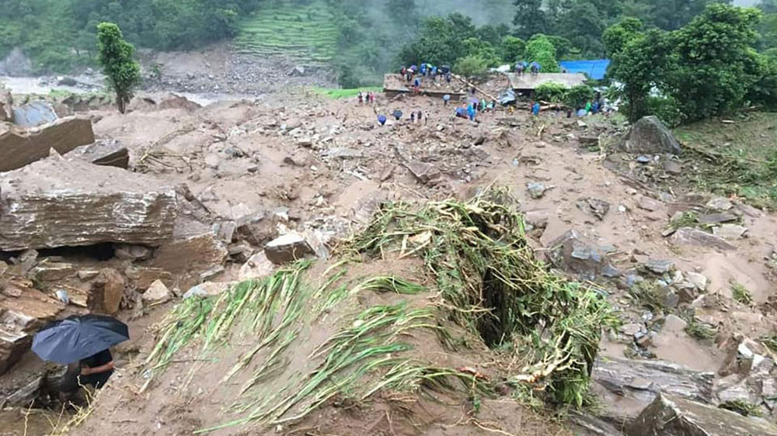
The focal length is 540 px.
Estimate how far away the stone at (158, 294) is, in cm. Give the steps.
Edge pixels: (145, 303), (166, 286)
Actual span ≈ 31.5 cm
Apparent span = √((166 − 145)² + (303 − 286)²) = 27 px
Distance = focal length × actual span ÷ apparent span = 540 × 31.5 ÷ 27 = 630.0 cm
